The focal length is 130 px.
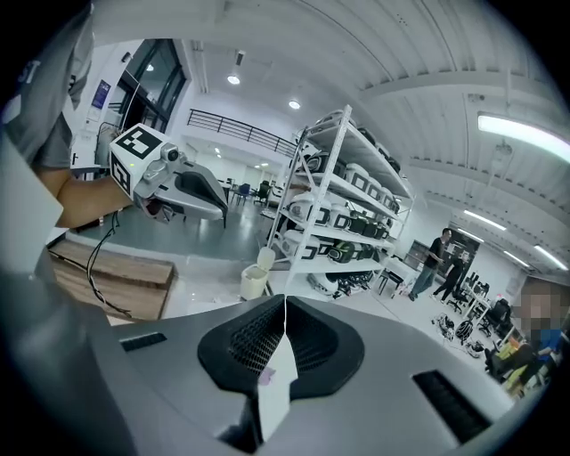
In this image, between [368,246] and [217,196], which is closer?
[217,196]

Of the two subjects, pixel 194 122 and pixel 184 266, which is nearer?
pixel 184 266

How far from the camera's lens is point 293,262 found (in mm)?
1086

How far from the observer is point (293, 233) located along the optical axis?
1.283m

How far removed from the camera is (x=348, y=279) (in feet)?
6.245

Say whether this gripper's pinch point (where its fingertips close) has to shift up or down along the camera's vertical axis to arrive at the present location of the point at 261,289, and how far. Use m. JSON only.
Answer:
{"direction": "down", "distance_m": 0.585}

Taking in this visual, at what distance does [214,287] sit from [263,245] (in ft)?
3.400

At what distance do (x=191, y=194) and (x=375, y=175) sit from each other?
198.0 cm

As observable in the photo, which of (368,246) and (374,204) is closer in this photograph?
(374,204)

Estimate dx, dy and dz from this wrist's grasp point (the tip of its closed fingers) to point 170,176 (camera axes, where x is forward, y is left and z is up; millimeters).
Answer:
(51, 167, 133)

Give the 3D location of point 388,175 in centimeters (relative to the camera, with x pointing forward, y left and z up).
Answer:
(130.0, -121.1, 65.0)

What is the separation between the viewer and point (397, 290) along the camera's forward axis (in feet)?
7.119

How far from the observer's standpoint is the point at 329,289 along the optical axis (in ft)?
5.264

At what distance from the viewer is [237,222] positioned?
2871mm

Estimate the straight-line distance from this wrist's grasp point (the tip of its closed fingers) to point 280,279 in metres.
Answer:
1.717

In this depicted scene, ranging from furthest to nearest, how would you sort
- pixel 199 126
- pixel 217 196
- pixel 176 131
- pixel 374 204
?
pixel 199 126 → pixel 176 131 → pixel 374 204 → pixel 217 196

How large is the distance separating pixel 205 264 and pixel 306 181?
1.509m

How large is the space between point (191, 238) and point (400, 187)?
2977mm

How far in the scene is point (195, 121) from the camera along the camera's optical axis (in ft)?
14.079

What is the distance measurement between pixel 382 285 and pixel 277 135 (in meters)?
7.442

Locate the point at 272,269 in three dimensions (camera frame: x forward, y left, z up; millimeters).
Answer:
(1858, 202, -562)

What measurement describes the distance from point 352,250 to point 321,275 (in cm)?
50.2

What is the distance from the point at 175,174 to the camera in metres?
0.164

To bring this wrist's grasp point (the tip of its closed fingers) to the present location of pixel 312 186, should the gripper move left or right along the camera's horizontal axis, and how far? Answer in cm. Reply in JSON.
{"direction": "right", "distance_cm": 21.2}

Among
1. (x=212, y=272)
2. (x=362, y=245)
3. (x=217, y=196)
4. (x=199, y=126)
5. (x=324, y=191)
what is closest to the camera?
(x=217, y=196)

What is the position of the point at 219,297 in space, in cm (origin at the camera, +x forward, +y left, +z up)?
(128.7, 72.7, -74.2)

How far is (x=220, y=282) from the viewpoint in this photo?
1.493 meters
